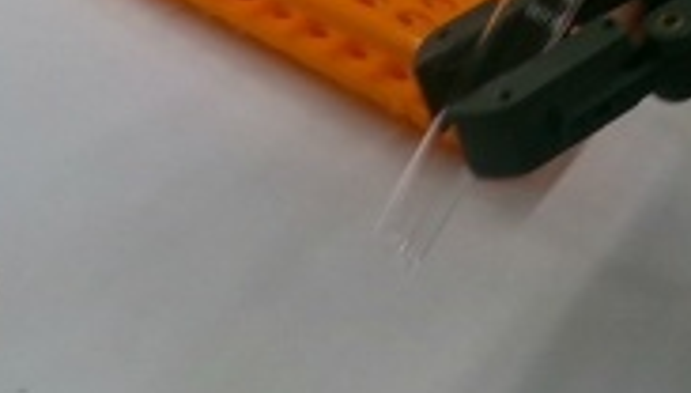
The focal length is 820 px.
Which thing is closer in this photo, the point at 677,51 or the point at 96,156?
the point at 677,51

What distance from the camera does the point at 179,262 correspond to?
290mm

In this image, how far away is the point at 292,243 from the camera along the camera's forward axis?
30.9cm

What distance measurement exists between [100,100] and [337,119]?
0.11 metres

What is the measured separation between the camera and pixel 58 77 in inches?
13.82

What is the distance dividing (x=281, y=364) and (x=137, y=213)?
0.269 feet

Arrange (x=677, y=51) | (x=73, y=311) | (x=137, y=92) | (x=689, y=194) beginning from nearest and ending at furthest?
(x=677, y=51), (x=73, y=311), (x=137, y=92), (x=689, y=194)

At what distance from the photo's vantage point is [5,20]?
14.74 inches

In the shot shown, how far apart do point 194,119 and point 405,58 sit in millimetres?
94

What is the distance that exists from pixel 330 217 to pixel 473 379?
0.272ft

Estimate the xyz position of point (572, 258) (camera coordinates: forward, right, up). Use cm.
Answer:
(33.4, 8.8, -2.4)

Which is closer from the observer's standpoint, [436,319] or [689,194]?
[436,319]

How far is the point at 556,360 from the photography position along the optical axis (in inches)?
11.63

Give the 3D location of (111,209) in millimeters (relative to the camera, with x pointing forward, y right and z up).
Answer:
(301, -88, -5)

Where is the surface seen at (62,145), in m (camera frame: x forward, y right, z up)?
(0.321, -0.115, 0.020)

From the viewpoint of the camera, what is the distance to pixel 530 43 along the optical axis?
7.07 inches

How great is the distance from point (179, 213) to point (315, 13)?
0.11m

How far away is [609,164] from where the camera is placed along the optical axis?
0.39 metres

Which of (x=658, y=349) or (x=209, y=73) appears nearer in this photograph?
(x=658, y=349)

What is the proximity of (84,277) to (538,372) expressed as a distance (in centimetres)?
15.7

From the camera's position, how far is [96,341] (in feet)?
0.85

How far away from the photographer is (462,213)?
1.117 feet

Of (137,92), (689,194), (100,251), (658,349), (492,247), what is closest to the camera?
(100,251)
